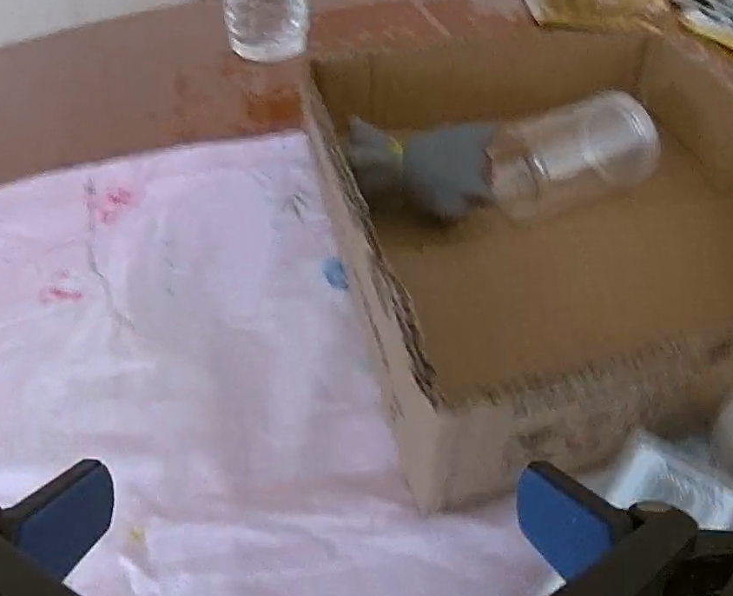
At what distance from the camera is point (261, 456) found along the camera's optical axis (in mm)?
252

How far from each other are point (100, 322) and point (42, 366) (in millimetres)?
36

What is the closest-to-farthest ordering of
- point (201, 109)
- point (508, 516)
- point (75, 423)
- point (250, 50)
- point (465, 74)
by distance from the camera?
point (508, 516) → point (75, 423) → point (465, 74) → point (201, 109) → point (250, 50)

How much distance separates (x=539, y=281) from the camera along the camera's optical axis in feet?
1.00

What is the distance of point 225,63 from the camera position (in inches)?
19.61

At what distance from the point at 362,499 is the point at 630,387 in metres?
0.11

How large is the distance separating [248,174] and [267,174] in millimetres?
12

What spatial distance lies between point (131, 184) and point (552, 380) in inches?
11.31

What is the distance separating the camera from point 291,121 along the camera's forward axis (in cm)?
43.2

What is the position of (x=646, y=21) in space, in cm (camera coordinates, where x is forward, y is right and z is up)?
(53.9, 27.2, 26.4)

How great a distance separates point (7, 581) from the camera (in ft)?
0.22

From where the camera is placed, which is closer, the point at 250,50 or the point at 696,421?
the point at 696,421

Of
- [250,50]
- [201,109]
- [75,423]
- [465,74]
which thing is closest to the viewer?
[75,423]

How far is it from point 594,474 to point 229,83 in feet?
1.25

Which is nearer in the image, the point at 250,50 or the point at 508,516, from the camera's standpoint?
the point at 508,516

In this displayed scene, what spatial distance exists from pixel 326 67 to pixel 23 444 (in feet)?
0.84

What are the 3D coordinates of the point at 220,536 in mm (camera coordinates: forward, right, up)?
(227, -54, -89)

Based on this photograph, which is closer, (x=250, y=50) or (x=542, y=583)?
(x=542, y=583)

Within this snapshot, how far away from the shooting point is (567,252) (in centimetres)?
32.0

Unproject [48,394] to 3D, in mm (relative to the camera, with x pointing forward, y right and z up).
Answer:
(268, -145, -44)

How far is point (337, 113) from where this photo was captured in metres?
0.38

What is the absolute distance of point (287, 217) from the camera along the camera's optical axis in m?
0.35

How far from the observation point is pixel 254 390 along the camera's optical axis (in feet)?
0.90
